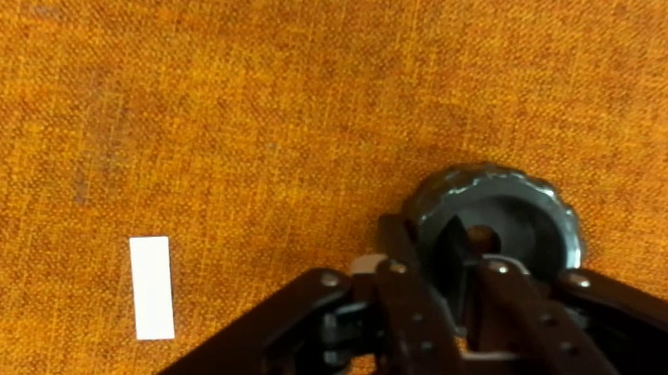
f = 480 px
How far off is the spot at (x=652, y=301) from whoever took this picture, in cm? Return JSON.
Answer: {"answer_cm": 11.2}
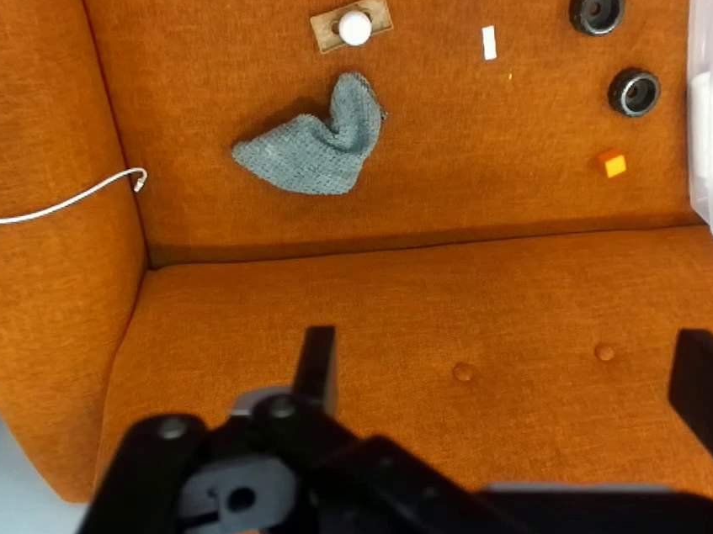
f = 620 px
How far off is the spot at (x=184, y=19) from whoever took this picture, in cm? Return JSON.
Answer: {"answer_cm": 70.9}
